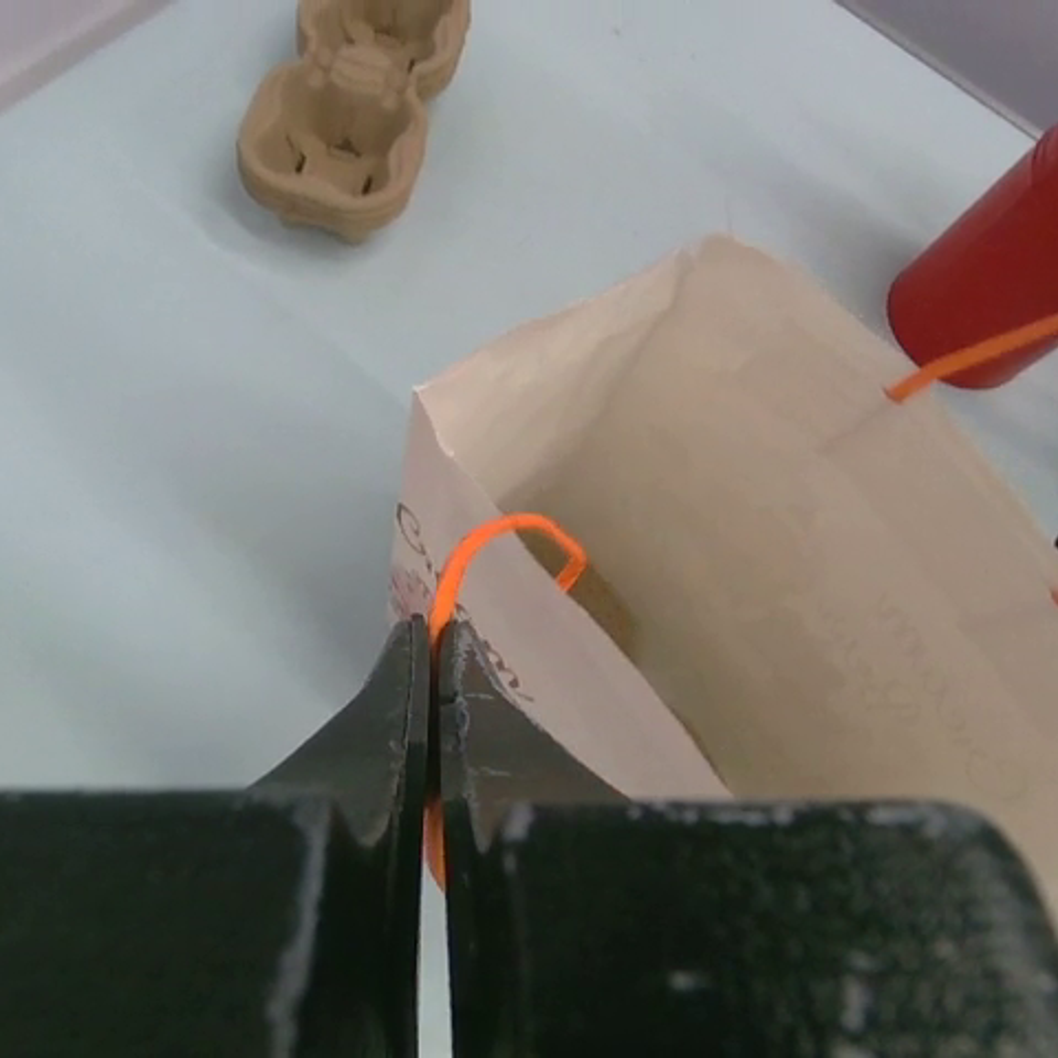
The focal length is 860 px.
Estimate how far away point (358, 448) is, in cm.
51.1
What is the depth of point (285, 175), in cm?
49.6
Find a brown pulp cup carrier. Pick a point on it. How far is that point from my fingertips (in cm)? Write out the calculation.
Where the fingertips would meet: at (433, 638), depth ~ 14.9 cm
Brown pulp cup carrier: at (331, 148), depth ~ 55.5 cm
Forward = object depth - fingertip depth = 55.5 - 14.9 = 40.6 cm
Right of the fingertips ~ -7.1 cm
Down from the fingertips ~ -26.8 cm
Total distance = sqrt(forward**2 + right**2 + down**2) = sqrt(40.6**2 + (-7.1)**2 + (-26.8)**2) = 49.2 cm
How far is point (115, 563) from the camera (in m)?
0.47
